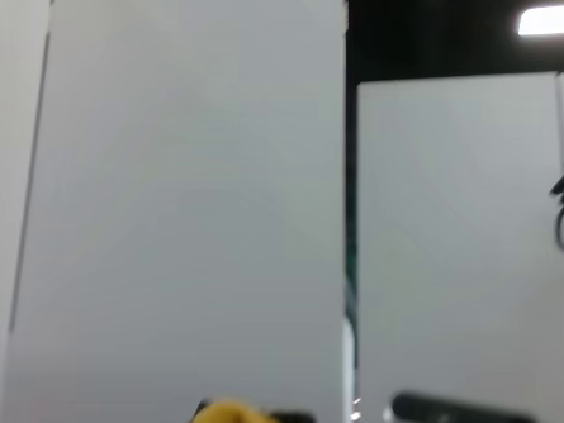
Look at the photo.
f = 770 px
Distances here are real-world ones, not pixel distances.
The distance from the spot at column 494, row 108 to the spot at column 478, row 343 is 0.47 m.
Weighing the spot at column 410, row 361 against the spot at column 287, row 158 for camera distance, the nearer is the spot at column 287, row 158.
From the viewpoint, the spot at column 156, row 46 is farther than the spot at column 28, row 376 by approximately 0.15 m.
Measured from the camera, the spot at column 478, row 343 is 1.31 m away.
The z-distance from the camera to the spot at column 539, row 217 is 1.40 m.
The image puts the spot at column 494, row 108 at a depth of 1.51 m.
